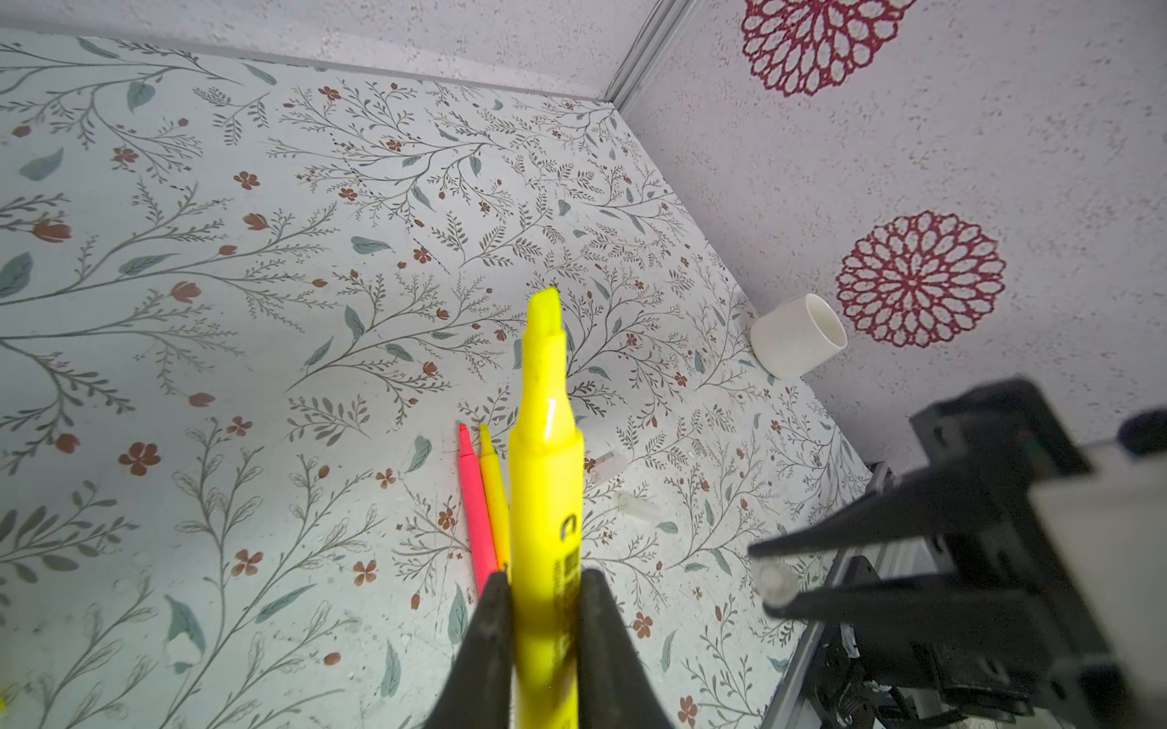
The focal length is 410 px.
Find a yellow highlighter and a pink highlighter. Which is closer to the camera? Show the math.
Yellow highlighter: at (544, 436), depth ~ 7.4 cm
Pink highlighter: at (484, 557), depth ~ 27.9 cm
Compare the depths: 7.4 < 27.9
Closer to the camera: yellow highlighter
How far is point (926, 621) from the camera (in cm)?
13.6
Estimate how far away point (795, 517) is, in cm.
47.7
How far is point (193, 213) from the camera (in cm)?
29.8
